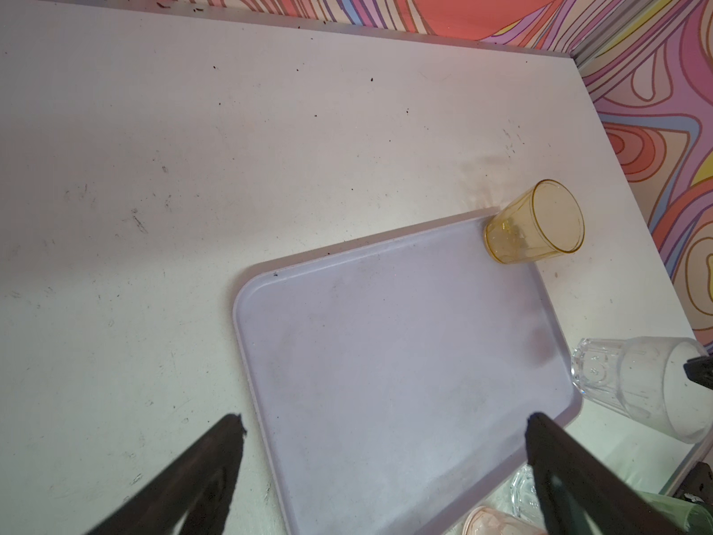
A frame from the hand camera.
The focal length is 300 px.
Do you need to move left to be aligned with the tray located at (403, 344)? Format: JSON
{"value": false}
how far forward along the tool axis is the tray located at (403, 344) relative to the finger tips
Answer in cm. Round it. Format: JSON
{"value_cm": 19}
